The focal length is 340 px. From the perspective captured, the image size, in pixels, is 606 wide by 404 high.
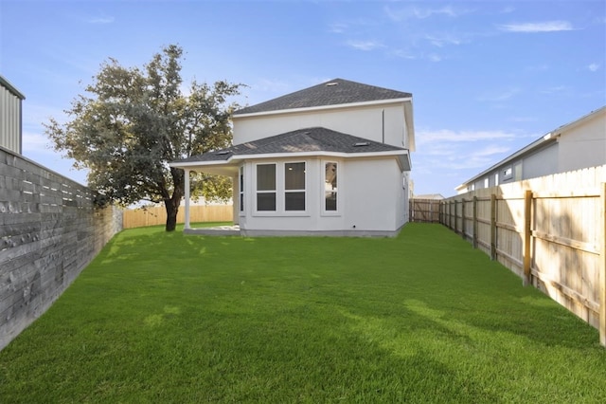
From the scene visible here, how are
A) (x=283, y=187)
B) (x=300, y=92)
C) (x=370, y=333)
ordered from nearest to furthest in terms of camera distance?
(x=370, y=333) < (x=283, y=187) < (x=300, y=92)

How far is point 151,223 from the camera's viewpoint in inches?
942

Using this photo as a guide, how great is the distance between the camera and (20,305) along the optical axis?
357 centimetres

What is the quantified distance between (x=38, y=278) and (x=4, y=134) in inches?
146

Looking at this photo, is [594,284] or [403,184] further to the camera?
[403,184]

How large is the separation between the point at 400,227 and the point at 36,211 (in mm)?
13293

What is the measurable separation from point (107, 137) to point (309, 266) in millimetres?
13062

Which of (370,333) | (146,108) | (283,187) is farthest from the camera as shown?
(146,108)

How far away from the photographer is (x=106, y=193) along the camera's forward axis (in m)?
15.0

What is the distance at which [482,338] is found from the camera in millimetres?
3301

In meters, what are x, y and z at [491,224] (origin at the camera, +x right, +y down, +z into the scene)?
(4.43, 0.52, 7.98)

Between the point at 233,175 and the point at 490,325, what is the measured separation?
15521 millimetres

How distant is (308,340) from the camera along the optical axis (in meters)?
3.18

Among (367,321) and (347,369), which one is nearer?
(347,369)

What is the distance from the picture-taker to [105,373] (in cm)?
264

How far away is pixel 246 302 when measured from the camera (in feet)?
14.8

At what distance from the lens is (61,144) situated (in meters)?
17.9

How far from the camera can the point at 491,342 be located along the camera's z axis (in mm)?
3188

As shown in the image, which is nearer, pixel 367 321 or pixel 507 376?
pixel 507 376

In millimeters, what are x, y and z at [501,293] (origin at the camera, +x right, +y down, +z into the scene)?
(2951, 1359, 5062)

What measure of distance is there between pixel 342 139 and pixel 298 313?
10.9m

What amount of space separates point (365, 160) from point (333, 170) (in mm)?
1272

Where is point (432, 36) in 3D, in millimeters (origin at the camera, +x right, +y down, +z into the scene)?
(5116, -6540, 13469)
